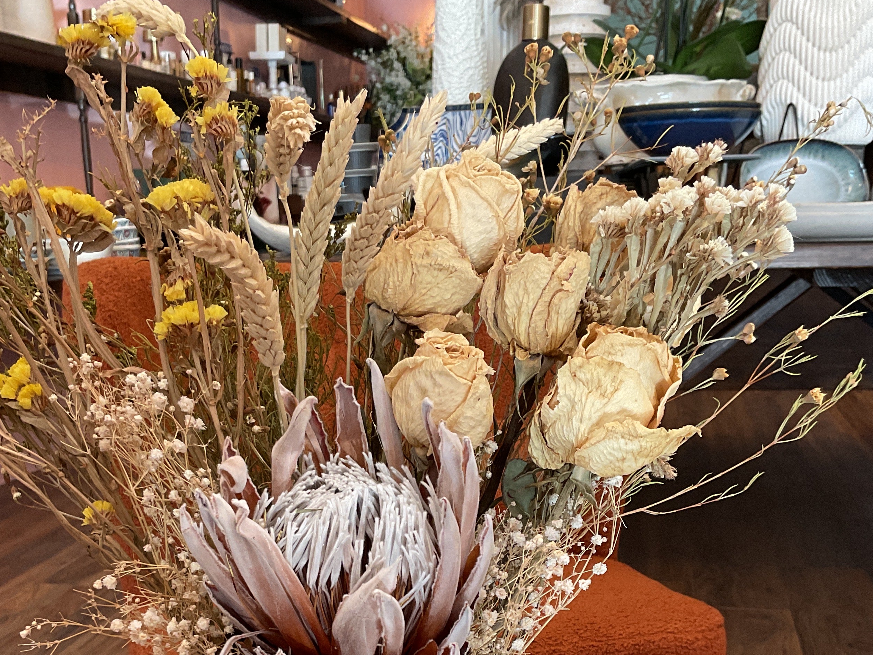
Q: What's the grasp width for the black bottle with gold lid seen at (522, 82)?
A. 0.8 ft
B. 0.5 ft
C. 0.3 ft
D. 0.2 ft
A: C
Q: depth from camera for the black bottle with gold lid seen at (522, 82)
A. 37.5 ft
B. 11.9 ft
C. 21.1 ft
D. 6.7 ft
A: D
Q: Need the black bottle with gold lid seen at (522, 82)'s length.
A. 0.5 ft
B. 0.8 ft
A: B
